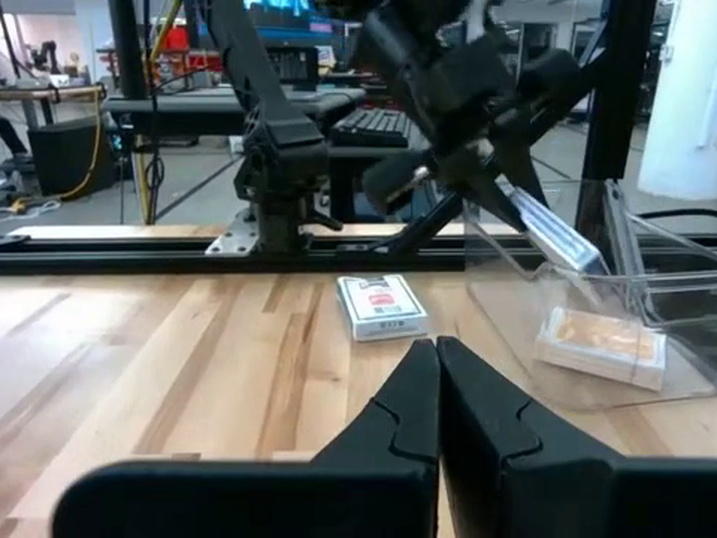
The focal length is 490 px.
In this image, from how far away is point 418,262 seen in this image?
21.64 inches

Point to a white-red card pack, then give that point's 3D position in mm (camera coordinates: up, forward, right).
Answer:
(380, 305), at (-33, 439, 21)

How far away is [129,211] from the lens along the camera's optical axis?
12.035 ft

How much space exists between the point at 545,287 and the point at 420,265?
23.3 centimetres

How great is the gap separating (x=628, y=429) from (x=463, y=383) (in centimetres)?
28.9

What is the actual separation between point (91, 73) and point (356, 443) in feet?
18.29

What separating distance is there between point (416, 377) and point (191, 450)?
26.5cm

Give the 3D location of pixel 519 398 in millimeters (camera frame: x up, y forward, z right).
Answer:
(-20, 73, 25)

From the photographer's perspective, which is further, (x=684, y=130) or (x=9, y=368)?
(x=684, y=130)

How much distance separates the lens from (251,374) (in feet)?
1.24

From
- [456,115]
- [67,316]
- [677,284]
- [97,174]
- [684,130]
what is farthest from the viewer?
[97,174]

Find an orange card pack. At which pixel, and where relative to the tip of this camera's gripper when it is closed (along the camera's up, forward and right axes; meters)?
[601,342], offset (-0.031, 0.214, 0.150)

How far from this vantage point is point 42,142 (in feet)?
12.43

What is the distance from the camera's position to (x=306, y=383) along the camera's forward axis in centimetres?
36.5

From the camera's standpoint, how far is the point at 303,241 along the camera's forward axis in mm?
570

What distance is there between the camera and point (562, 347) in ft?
1.09

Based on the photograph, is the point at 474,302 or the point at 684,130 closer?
the point at 474,302

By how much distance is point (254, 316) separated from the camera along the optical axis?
0.47 metres

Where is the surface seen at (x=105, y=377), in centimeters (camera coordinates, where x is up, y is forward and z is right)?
(-8.3, 38.0, -19.2)
